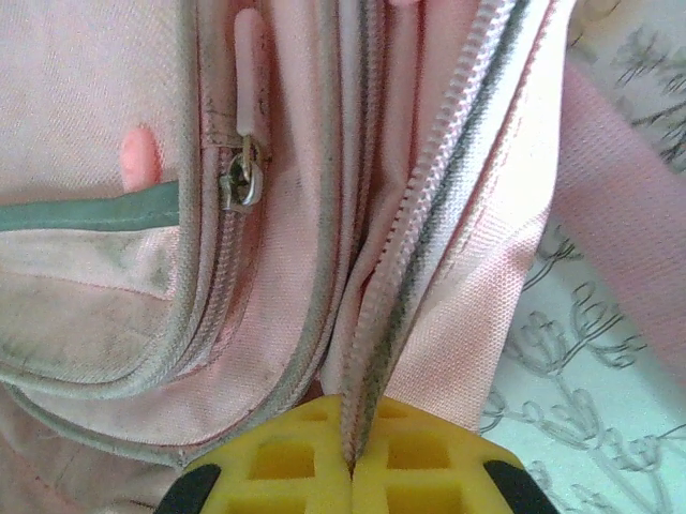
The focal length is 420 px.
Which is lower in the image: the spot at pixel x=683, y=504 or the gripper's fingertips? the spot at pixel x=683, y=504
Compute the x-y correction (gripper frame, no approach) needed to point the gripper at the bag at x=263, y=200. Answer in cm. left 2.2 centimeters / up 4.0 centimeters
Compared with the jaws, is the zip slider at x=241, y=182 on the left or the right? left
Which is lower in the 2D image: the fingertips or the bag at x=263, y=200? the fingertips
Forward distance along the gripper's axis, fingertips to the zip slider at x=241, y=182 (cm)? 2.7 centimeters
